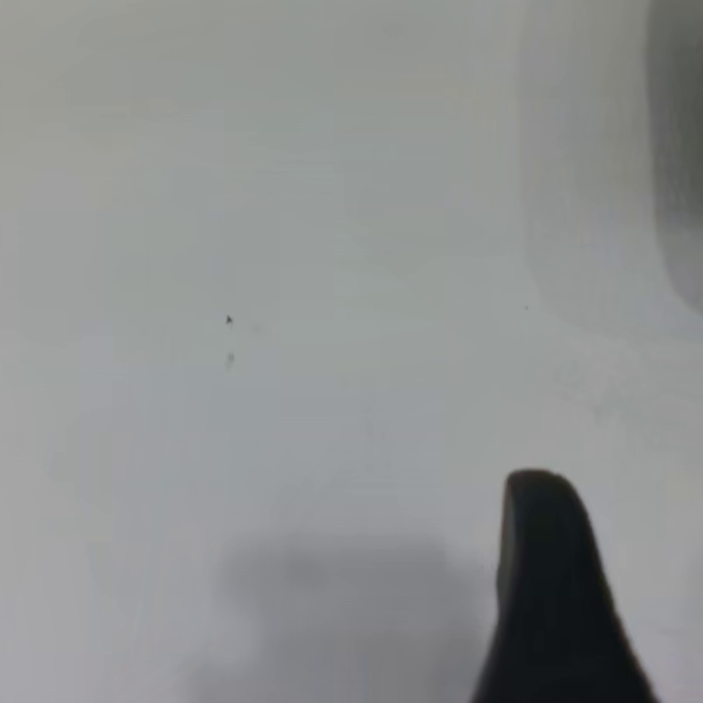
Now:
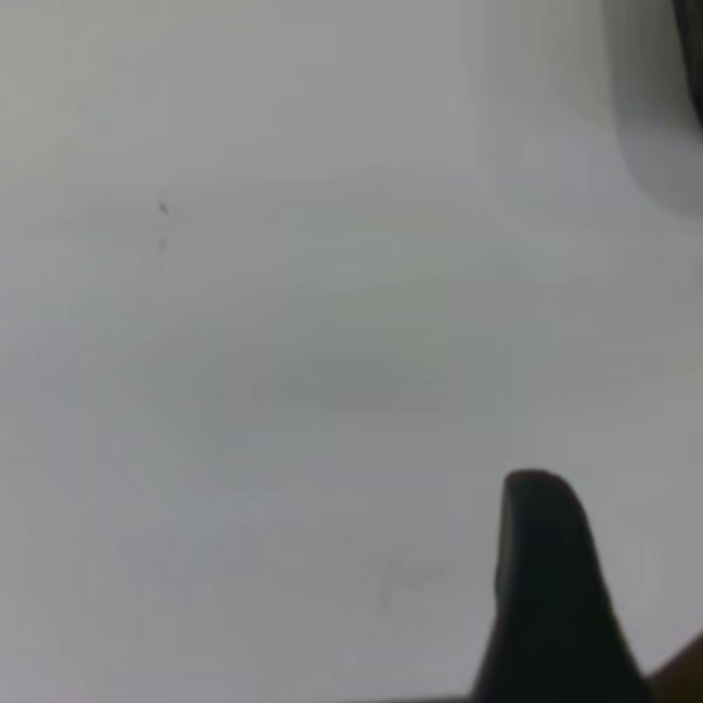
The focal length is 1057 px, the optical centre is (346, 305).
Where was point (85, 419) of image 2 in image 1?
[157, 571]
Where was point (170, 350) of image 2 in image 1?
[229, 496]
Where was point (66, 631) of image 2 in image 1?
out of view
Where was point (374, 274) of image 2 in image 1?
[418, 408]
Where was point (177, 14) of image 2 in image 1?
[211, 107]
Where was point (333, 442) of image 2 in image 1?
[384, 591]
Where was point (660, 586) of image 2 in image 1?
out of view
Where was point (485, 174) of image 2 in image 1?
[525, 290]
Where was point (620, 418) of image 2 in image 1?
[651, 562]
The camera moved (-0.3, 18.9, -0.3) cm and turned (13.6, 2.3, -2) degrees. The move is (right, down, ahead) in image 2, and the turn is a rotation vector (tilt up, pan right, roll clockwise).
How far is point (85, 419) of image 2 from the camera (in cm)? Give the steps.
Match in image 1: (157, 571)
Lens distortion: small
Without the rotation = (157, 571) rotated by (-13.6, -2.3, 2) degrees = (78, 856)
Parallax in y = 856 - 419 = 437 px
Pixels from centre = 856 - 305 = 551 px
Depth = (focal length * move down - pixels from centre * move ahead) / parallax = (1057 * 18.9 - 551 * (-0.3)) / 437 = (19977.3 - (-165.3)) / 437 = 20142.6 / 437 = 46.1 cm
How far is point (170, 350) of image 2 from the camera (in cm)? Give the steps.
Match in image 1: (229, 496)
Lens distortion: small
Without the rotation = (229, 496) rotated by (-13.6, -2.3, 2) degrees = (163, 769)
Parallax in y = 769 - 350 = 419 px
Pixels from centre = 769 - 305 = 464 px
Depth = (focal length * move down - pixels from centre * move ahead) / parallax = (1057 * 18.9 - 464 * (-0.3)) / 419 = (19977.3 - (-139.2)) / 419 = 20116.5 / 419 = 48.0 cm
